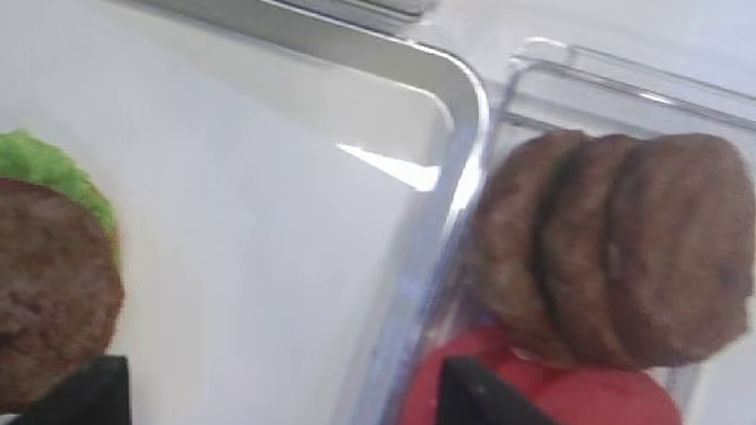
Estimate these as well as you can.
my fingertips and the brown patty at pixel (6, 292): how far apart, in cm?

19.6 cm

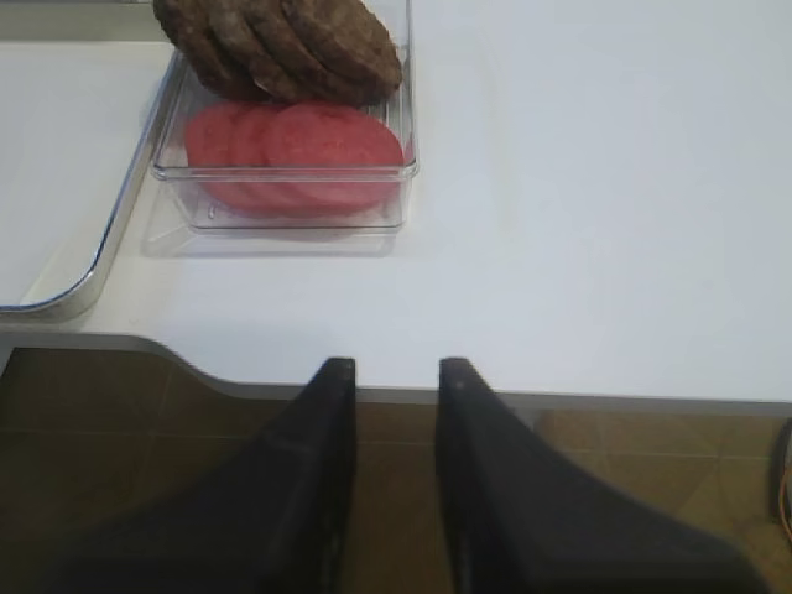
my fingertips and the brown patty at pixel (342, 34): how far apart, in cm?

28.8 cm

